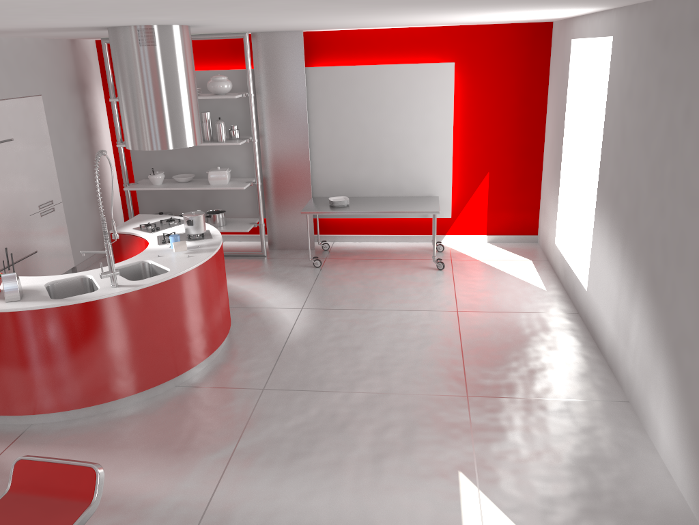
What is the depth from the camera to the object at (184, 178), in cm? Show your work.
Edge pixels: (172, 177), (194, 175)
Physical size across the line of sight: about 28.0 cm
Apparent size = sqrt((194 - 172)^2 + (177 - 175)^2) = 22 px
Focal length: about 610 px
Depth = focal length * physical size / apparent size = 610 * 28.0 / 22 = 776.4 cm
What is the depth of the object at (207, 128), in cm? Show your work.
Edge pixels: (205, 111), (208, 142)
Physical size across the line of sight: about 34.8 cm
Apparent size = sqrt((208 - 205)^2 + (142 - 111)^2) = 31 px
Depth = focal length * physical size / apparent size = 610 * 34.8 / 31 = 684.8 cm
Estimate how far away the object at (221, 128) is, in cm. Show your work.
Edge pixels: (219, 116), (222, 142)
Physical size across the line of sight: about 29.1 cm
Apparent size = sqrt((222 - 219)^2 + (142 - 116)^2) = 26 px
Depth = focal length * physical size / apparent size = 610 * 29.1 / 26 = 682.7 cm
